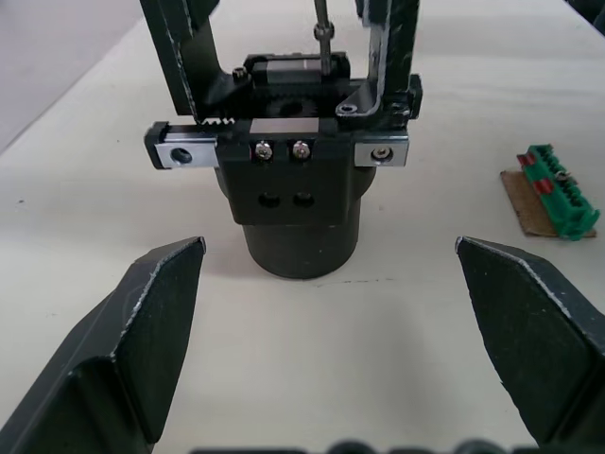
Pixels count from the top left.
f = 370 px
Is the spot at x=339, y=120 more distant from the camera than 0.04 m? Return a boolean.

True

What's the camera depth reading for the spot at x=293, y=224 (meters)? Digits only.

0.109

Judging from the image, how far is the spot at x=123, y=328 from the spot at x=293, y=224 (meters)? Digits only.

0.058

Tell me the distance from the camera to the spot at x=279, y=272. Measure in meters. Digits only.

0.140

Estimate the true distance between the spot at x=328, y=339 and the spot at x=93, y=88. Measure in meters. Digits only.

0.253

How far off is the spot at x=93, y=88 from whoever took this picture (meters)? Digits only.

0.265

Quick one: the spot at x=313, y=142 or the spot at x=123, y=328, which is farther out from the camera?

spot at x=313, y=142

Tell me the distance from the viewpoint to the spot at x=328, y=339. Measure in meters. Digits only.

0.126

